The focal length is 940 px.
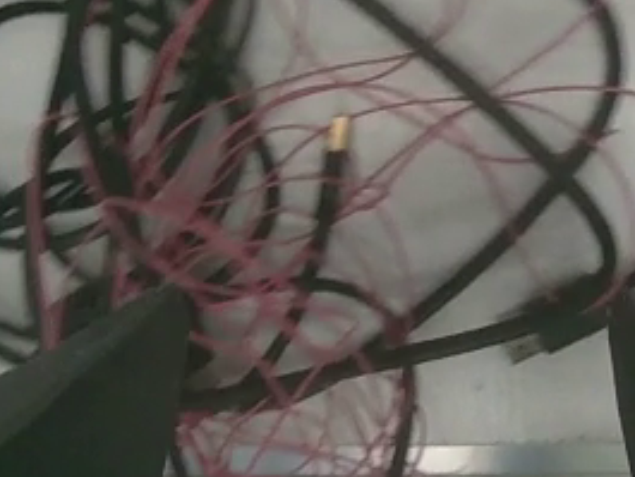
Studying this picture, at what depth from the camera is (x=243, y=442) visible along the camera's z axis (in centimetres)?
36.7

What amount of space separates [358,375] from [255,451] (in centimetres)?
5.3

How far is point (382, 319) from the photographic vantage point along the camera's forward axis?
34.7 cm

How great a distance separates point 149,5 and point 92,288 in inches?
4.24

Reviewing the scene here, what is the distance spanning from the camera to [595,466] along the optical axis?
0.344 meters

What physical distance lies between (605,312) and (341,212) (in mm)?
104

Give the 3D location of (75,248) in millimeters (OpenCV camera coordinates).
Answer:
(-91, 3, 366)

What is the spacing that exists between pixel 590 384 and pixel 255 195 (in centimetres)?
14.3

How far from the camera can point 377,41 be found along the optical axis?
0.337 meters

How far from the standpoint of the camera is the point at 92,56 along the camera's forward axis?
35.6 cm

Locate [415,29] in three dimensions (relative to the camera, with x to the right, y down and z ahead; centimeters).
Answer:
(3.7, -7.6, 33.4)

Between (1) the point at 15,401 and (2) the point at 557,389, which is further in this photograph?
(2) the point at 557,389

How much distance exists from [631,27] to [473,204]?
0.085 m

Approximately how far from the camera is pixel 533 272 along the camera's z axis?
0.338m

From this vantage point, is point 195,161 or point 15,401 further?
point 195,161

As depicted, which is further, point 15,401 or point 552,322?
point 552,322

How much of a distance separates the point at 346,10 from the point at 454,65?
0.045 metres

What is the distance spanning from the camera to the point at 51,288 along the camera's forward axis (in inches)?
14.47

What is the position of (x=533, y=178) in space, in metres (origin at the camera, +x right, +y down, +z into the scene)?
(0.080, -0.022, 0.333)

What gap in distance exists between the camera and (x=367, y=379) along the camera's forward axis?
0.355 m

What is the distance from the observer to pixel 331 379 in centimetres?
35.3
